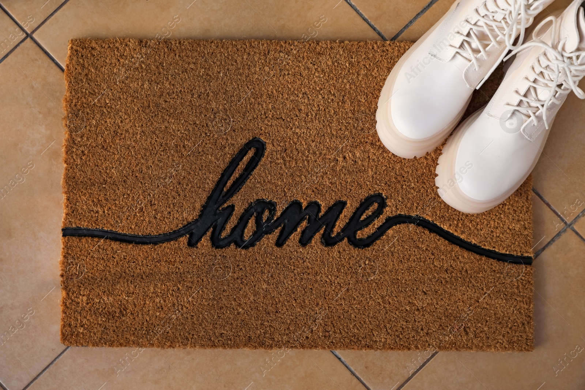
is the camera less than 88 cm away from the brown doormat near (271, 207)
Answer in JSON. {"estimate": true}
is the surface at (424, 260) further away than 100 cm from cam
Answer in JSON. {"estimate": false}
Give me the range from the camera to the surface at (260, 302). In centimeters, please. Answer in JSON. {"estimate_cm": 57.3}
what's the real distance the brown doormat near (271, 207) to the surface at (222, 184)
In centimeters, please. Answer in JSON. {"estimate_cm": 6.9}
